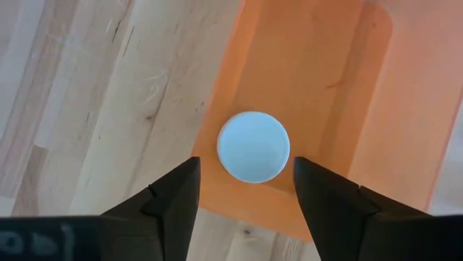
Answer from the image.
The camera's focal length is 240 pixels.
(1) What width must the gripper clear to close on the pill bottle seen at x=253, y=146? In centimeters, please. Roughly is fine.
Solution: Best guess: 4 centimeters.
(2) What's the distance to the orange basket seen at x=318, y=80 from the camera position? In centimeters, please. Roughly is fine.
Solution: About 19 centimeters.
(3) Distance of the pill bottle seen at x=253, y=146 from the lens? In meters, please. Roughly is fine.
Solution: The pill bottle seen at x=253, y=146 sits about 0.12 meters away.
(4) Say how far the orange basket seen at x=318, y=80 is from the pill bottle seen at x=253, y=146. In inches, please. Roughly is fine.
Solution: Around 4 inches.
